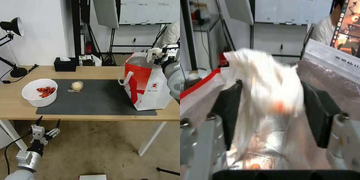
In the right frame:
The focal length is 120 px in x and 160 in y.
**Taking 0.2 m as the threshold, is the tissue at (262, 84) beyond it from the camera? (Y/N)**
N.

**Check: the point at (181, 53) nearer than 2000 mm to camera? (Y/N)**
Y.

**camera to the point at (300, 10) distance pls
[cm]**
Around 265.9 cm.

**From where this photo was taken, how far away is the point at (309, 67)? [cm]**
Around 30.5 cm.

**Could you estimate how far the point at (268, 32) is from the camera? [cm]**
Around 277.8 cm.

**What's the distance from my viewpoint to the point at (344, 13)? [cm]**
Around 97.4 cm.

